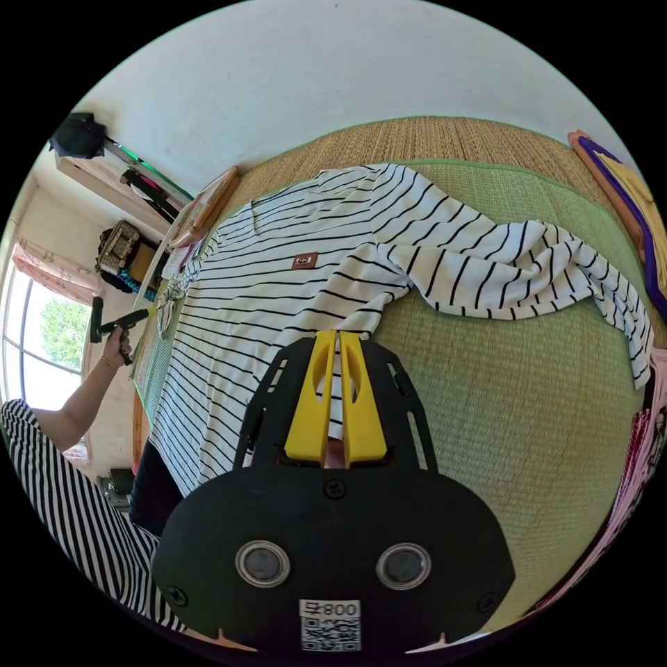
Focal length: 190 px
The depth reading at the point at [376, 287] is 19.0cm.
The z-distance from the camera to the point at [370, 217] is 22.0cm.
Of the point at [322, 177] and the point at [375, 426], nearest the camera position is the point at [375, 426].
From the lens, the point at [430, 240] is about 17.8cm away.
